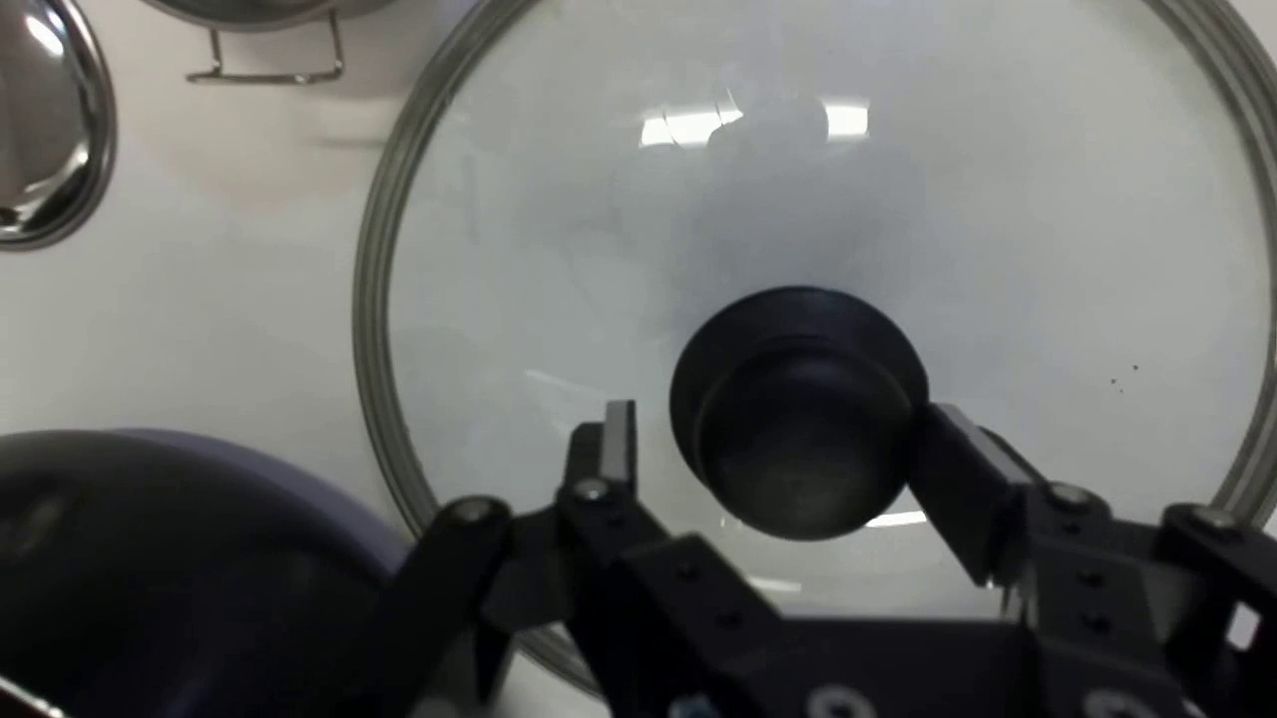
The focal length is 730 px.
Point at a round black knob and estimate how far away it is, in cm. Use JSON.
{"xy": [800, 377], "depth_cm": 16.4}
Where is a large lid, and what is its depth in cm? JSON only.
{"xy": [982, 163], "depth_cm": 19.2}
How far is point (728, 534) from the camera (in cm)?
23.5
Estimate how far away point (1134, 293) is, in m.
0.196
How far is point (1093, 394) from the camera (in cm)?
20.5
